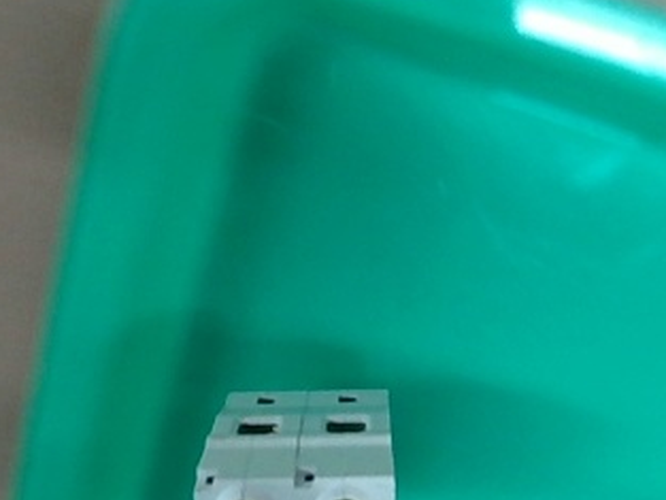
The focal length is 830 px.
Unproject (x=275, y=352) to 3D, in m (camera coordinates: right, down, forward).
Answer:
(-0.015, 0.026, 0.210)

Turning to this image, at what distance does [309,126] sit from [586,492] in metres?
0.120

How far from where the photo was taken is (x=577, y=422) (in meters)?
0.210

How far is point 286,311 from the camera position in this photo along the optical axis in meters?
0.207

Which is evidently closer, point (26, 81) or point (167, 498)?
point (26, 81)

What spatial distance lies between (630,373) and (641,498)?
0.122 ft

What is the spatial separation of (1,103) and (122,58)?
49 millimetres

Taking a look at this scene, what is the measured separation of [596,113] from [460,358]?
0.067 meters

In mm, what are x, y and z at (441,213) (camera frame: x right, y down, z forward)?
(26, -8, 198)

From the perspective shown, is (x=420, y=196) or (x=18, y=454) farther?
(x=18, y=454)

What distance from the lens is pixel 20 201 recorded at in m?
0.205

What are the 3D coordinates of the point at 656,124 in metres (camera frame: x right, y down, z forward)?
(0.072, -0.028, 0.185)

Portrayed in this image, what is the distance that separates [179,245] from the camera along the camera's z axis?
19.7 cm

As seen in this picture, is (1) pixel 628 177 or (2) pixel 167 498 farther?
(2) pixel 167 498

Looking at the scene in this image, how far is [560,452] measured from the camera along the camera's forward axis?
21.2cm

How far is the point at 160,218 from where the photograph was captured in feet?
0.610

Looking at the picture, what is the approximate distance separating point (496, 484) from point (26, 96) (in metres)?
0.153

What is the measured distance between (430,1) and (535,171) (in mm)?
51

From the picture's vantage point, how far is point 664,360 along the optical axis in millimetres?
204

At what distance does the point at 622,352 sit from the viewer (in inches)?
8.03

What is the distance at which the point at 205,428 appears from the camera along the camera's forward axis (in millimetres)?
216
